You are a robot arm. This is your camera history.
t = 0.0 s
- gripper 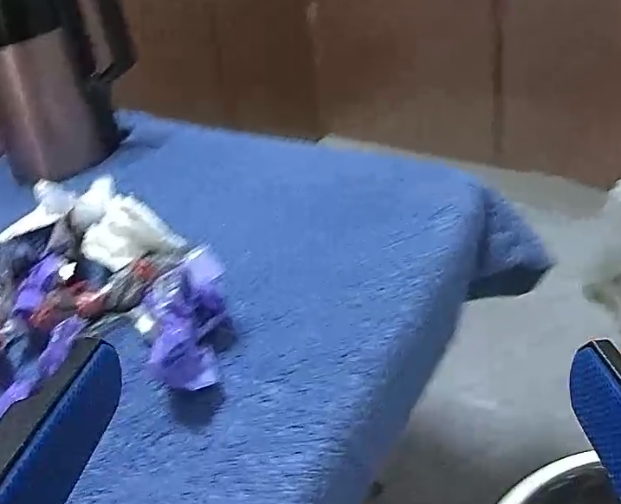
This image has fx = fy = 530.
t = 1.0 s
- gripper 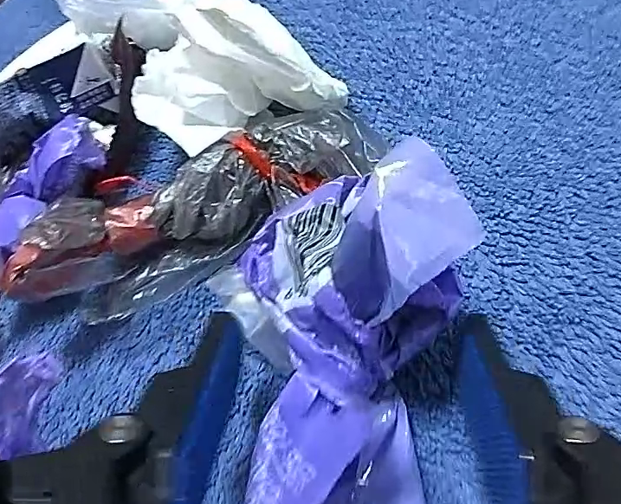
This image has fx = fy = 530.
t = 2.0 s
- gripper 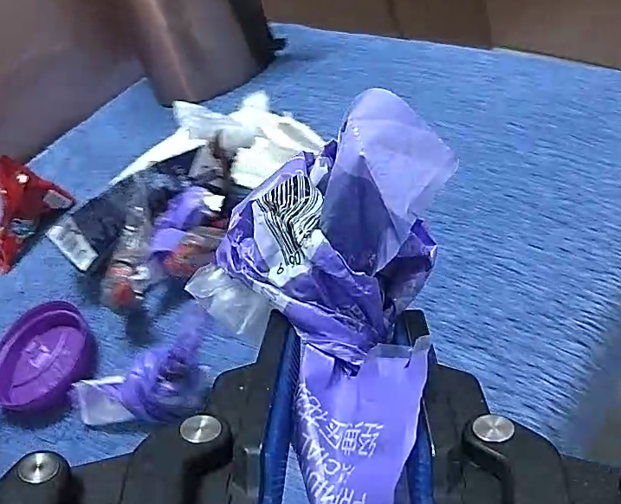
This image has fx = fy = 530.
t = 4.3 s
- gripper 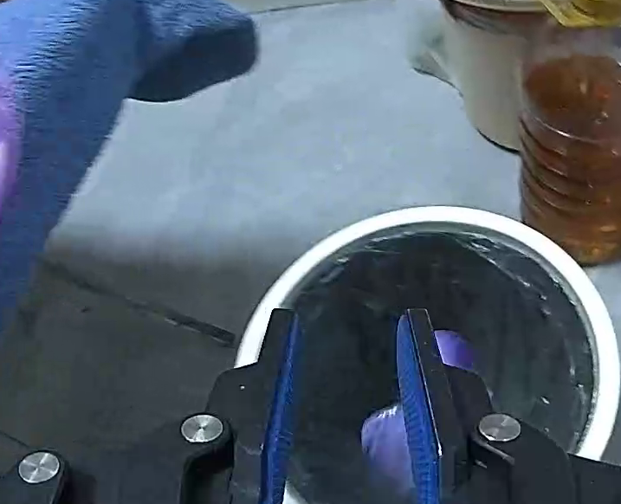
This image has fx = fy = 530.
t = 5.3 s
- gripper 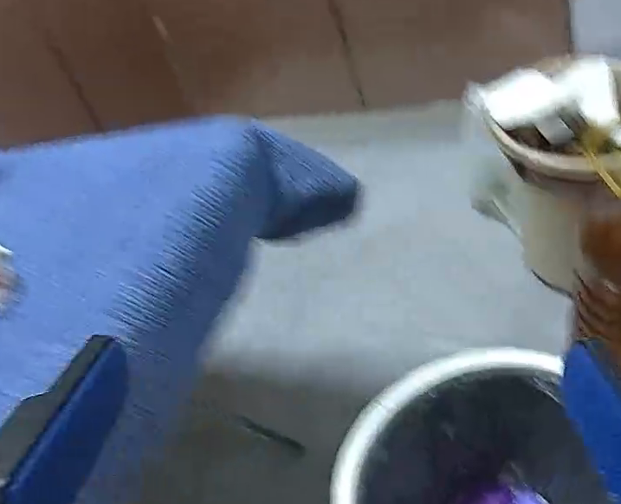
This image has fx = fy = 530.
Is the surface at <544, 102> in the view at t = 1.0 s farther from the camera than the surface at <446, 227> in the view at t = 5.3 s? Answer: Nope.
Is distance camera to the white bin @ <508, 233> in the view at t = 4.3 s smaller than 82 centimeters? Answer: Yep.
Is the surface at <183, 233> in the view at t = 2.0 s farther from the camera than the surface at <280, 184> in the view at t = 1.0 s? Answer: Yep.
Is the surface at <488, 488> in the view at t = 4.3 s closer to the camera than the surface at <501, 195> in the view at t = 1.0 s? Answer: Yep.
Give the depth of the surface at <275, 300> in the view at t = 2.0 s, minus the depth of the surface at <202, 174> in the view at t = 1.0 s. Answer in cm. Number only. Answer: -4.9
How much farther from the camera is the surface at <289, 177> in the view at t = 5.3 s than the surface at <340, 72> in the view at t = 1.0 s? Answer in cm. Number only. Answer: 26.3
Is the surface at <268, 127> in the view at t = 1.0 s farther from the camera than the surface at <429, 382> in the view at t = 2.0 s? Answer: Yep.
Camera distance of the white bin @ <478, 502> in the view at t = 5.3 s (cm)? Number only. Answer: 51.8
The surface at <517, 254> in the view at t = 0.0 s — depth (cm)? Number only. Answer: 44.5
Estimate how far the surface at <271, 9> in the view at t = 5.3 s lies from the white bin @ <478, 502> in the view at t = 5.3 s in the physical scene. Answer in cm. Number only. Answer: 97.2
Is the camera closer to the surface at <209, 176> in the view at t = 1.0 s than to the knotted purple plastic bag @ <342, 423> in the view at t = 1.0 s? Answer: Nope.
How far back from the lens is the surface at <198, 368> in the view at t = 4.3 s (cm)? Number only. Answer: 67.7
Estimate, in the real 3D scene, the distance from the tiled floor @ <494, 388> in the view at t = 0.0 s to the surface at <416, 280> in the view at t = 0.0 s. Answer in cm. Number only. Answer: 53.8
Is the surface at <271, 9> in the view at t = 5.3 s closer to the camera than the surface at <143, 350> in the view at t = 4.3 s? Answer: Nope.
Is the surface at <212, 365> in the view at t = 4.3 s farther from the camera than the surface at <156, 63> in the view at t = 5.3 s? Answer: Nope.
